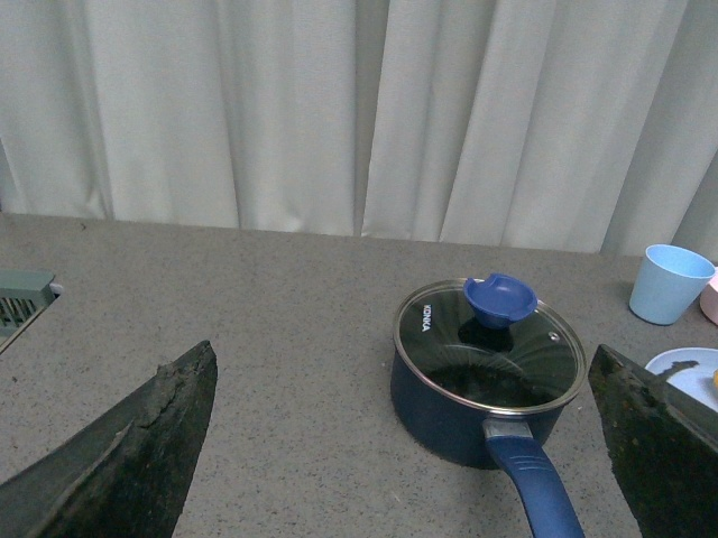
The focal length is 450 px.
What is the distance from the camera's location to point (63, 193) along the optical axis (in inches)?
27.65

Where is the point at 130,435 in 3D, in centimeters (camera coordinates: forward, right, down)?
(6.9, -3.5, 2.5)

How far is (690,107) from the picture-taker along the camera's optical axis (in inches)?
24.01

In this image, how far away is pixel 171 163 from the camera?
66.6 cm

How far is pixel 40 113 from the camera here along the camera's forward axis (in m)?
0.628

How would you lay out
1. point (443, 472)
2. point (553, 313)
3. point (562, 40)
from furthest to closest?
point (562, 40) → point (553, 313) → point (443, 472)

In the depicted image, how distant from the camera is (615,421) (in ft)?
0.292

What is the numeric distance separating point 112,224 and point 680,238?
3.037 ft

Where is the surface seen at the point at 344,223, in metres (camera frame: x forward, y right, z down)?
(0.710, -0.021, -0.084)

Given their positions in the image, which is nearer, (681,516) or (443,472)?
(681,516)

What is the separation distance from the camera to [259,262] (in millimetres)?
642

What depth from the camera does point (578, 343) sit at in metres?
0.399

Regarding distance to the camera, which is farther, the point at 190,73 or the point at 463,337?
the point at 190,73

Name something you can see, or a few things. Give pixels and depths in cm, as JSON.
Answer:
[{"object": "grey grille", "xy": [22, 297], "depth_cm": 56.6}, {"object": "pot", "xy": [449, 420], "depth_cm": 35.6}]

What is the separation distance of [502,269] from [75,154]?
667mm

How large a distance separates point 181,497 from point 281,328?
445 millimetres

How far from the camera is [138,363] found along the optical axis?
0.468m

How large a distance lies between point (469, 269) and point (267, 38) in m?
0.418
